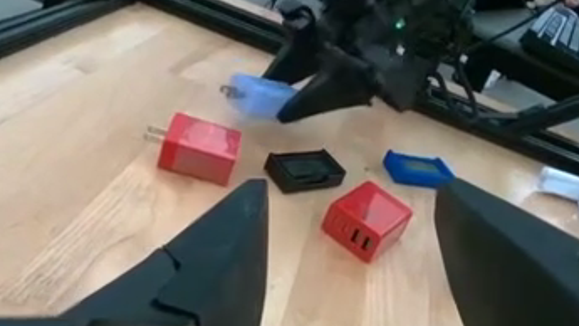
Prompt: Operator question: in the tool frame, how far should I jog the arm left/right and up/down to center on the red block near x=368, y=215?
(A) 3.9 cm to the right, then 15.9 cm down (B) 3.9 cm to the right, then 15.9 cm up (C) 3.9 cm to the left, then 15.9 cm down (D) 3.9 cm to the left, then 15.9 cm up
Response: (A) 3.9 cm to the right, then 15.9 cm down

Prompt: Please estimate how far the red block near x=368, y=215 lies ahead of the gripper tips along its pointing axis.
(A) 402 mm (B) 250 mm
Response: (B) 250 mm

